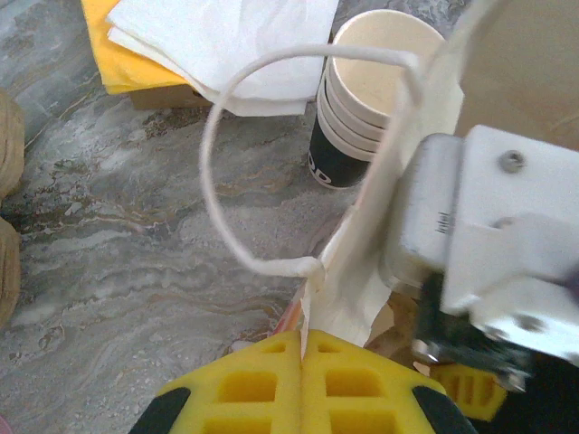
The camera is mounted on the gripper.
How far away from the fingertips is the brown cup carrier?
Answer: 322 mm.
